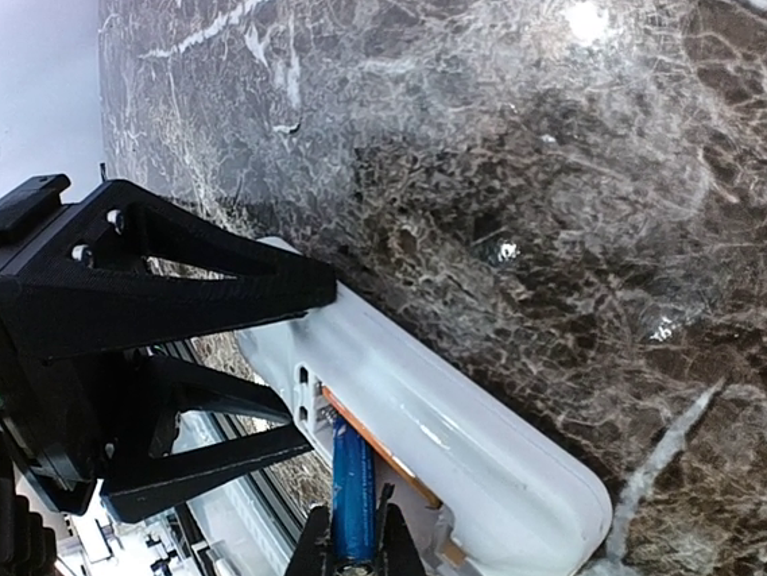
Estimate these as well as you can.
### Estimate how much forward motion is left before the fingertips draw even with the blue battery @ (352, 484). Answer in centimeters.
Looks like 0.9 cm.

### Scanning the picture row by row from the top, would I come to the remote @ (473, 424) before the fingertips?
Yes.

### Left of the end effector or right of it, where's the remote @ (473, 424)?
Going by the photo, right.

